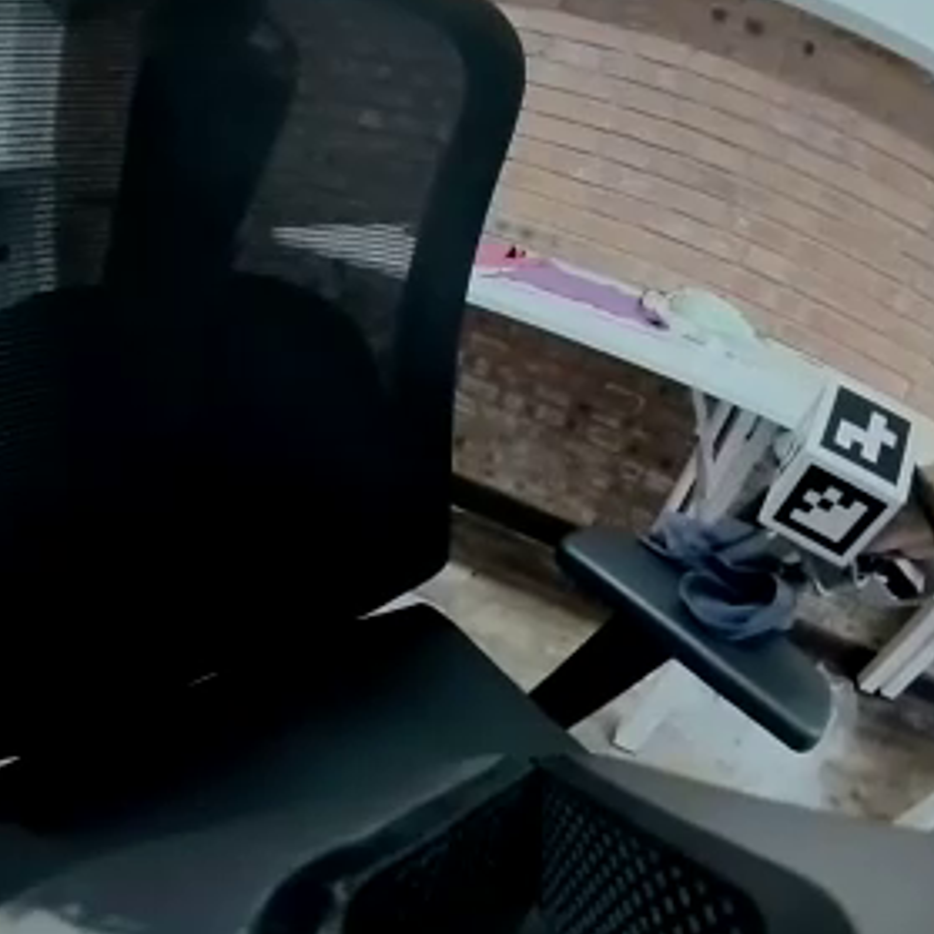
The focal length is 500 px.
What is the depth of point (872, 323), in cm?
94.9
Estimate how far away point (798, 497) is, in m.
0.274
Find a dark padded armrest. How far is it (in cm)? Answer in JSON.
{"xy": [764, 677], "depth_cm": 32.3}
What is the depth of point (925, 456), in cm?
67.5
